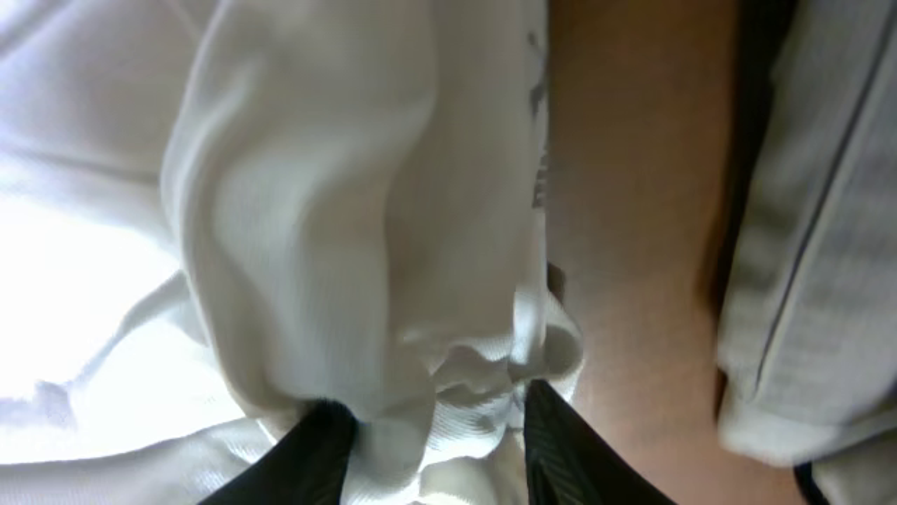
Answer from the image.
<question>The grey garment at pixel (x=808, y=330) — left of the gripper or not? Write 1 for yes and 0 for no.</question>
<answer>0</answer>
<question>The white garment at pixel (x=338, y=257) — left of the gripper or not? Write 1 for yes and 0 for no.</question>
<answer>1</answer>
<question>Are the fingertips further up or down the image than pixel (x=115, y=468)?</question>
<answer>up</answer>
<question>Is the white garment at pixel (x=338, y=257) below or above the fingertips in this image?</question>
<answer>above</answer>
